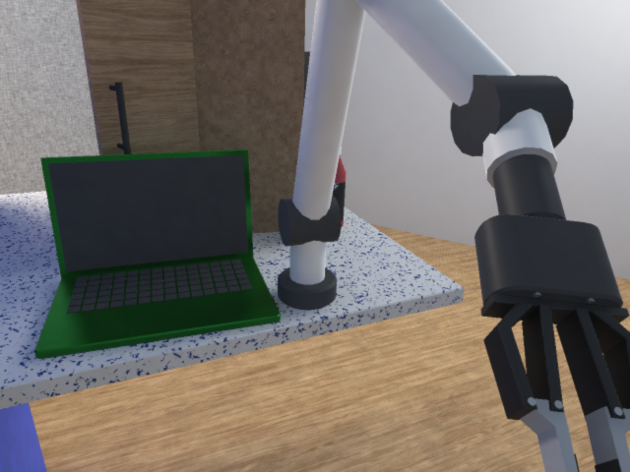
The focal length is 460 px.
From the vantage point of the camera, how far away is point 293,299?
2.264 feet

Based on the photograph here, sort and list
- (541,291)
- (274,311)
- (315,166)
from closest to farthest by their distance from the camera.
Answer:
(541,291) < (315,166) < (274,311)

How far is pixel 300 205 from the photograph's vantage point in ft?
2.106

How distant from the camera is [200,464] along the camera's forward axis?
153.3 centimetres

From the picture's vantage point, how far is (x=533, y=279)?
11.67 inches

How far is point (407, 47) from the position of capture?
438 mm

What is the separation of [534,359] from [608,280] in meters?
0.073

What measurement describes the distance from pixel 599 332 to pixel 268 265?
1.955 ft

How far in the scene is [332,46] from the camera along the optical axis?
0.498 metres

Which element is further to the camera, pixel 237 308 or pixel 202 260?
pixel 202 260

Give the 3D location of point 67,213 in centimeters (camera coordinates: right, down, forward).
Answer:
(-38.8, -3.5, 72.5)

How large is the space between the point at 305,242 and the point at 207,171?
9.04 inches

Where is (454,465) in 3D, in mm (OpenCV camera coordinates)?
(469, 773, 1558)

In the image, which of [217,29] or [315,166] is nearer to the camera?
[315,166]

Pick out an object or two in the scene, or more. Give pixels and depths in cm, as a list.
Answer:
- laptop (151, 250): 77.9 cm

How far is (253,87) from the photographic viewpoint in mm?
861

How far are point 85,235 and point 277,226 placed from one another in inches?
14.66

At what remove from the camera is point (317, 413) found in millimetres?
1760
